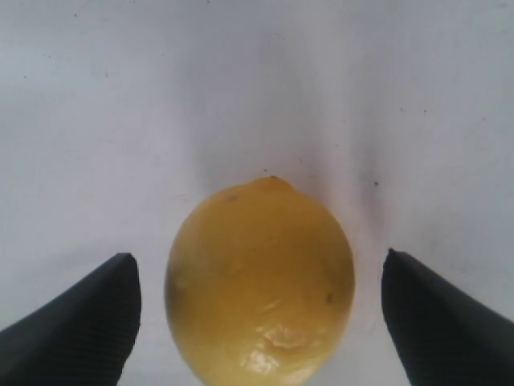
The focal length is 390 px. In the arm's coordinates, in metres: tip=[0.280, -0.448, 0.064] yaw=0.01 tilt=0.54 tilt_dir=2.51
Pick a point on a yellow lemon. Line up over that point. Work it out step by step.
Yellow lemon: at (262, 281)
Going straight down, the gripper lands at: (261, 280)
Error right in the image ≈ 0.012 m
Error up in the image ≈ 0.008 m
Image right, in the arm's axes = (cos(yaw), sin(yaw)) = (cos(0.01), sin(0.01)) = (1.000, 0.010)
Image up, in the arm's axes = (-sin(yaw), cos(yaw)) = (-0.010, 1.000)
Move = error right × image right + error up × image up = 0.012 × (1.000, 0.010) + 0.008 × (-0.010, 1.000) = (0.012, 0.008) m
New position = tip + move = (0.280, -0.448) + (0.012, 0.008) = (0.292, -0.440) m
Distance to move = √(0.012² + 0.008²) = 0.014 m
Lined up before the move (within 0.02 m)? 0.014 < 0.02, so yes
